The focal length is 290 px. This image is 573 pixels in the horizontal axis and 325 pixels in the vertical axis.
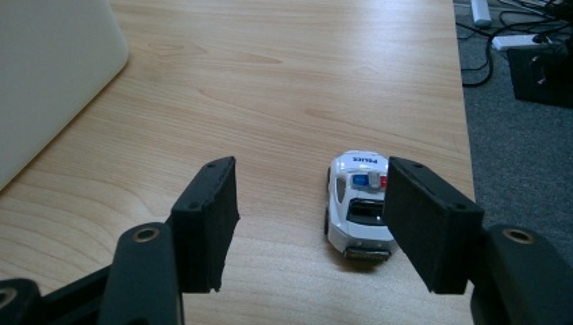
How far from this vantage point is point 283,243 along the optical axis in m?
0.170

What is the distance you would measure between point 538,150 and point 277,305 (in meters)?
1.211

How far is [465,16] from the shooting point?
1467 mm

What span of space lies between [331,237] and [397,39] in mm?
215

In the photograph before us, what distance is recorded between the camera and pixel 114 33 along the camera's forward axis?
0.238 metres

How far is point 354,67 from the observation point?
0.257 meters

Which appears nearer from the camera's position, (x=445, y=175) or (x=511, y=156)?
(x=445, y=175)

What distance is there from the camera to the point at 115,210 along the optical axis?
0.607 feet

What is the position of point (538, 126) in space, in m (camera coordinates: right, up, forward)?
(0.912, 0.128, 1.052)

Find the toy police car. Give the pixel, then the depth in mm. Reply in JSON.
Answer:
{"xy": [356, 203], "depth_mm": 147}

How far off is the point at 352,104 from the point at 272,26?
0.132m

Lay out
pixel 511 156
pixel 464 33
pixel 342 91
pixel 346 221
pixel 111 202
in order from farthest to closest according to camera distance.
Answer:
pixel 464 33
pixel 511 156
pixel 342 91
pixel 111 202
pixel 346 221

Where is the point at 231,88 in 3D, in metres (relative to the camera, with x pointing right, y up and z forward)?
(-0.045, 0.061, 0.246)

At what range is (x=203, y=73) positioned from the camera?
0.258 metres

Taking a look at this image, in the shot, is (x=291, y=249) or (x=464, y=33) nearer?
(x=291, y=249)

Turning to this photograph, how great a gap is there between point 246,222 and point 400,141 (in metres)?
0.121

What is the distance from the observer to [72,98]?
0.713ft

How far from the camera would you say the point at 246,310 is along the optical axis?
5.91 inches
